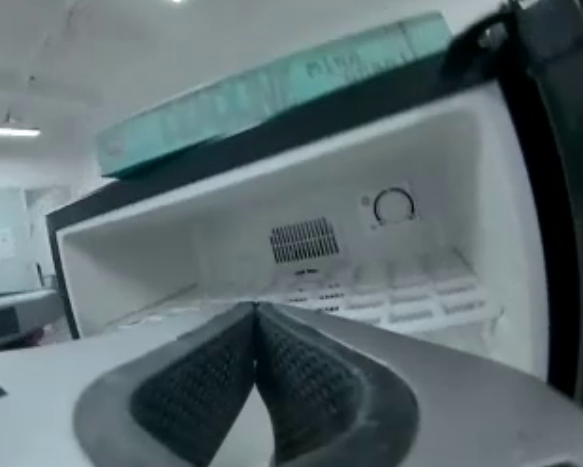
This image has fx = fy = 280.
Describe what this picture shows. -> A gripper with two dark, textured fingers points at the open, empty compartment of what looks like a fridge or freezer, with a long box lying on top of it.
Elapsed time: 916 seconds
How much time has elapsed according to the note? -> The elapsed time is 916 seconds.
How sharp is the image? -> It is rather soft and blurry, with little fine detail.
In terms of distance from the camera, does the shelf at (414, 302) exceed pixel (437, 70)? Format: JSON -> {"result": true}
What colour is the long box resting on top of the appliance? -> Teal green
